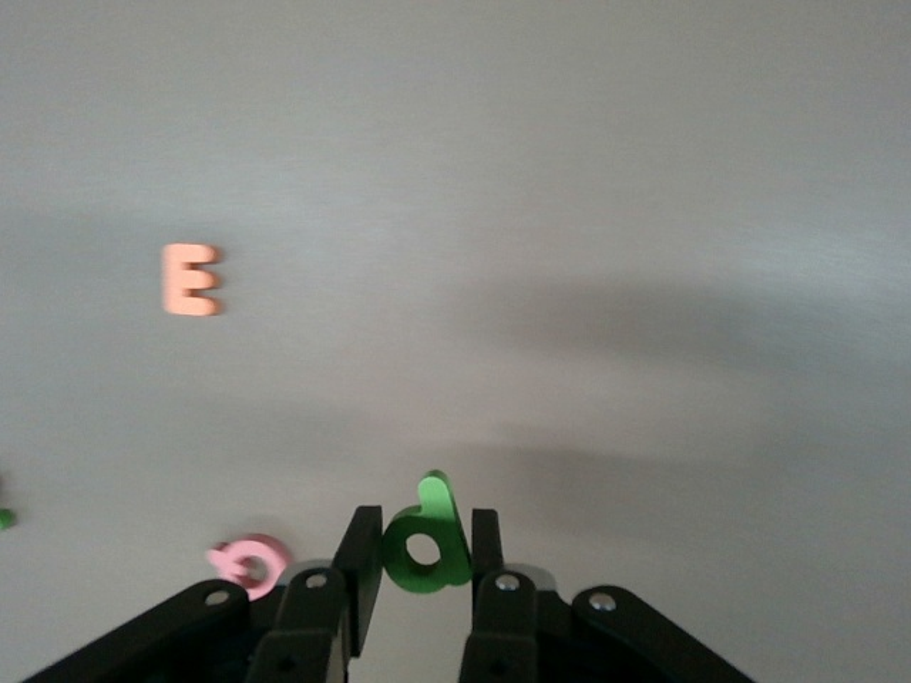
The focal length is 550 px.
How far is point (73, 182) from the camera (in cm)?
24.6
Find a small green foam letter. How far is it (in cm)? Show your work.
Pixel: (434, 518)
Edge pixels: (383, 545), (460, 524)
Span in the image = sqrt((460 - 383)**2 + (545 - 524)**2) = 80 px
Real span ~ 2.3 cm
Distance from the camera = focal length * real span / span in the image = 550 * 2.3 / 80 = 15.8 cm
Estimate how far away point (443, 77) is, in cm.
22.4
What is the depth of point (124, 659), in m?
0.096
